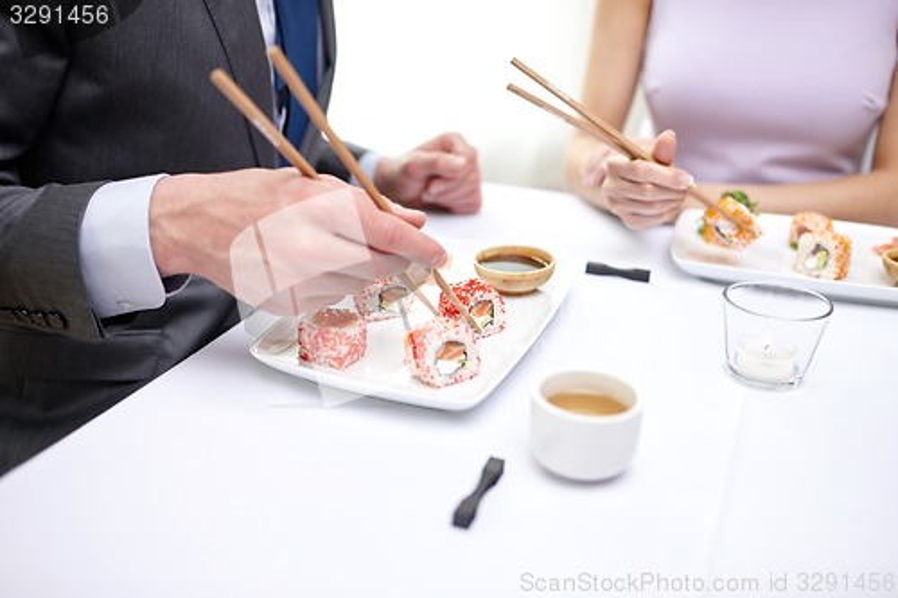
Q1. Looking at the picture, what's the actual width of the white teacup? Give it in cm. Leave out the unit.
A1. 6.5

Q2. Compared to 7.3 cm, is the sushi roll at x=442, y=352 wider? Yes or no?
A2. no

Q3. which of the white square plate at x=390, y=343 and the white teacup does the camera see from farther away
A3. white square plate

